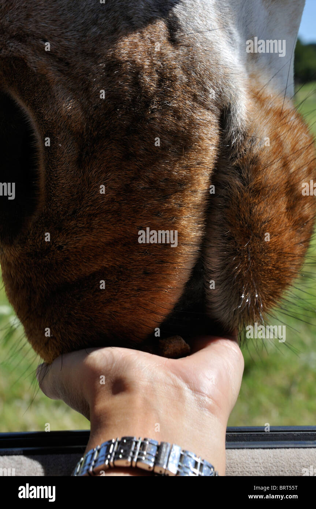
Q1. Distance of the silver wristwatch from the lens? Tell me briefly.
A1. The depth of the silver wristwatch is 0.323 m.

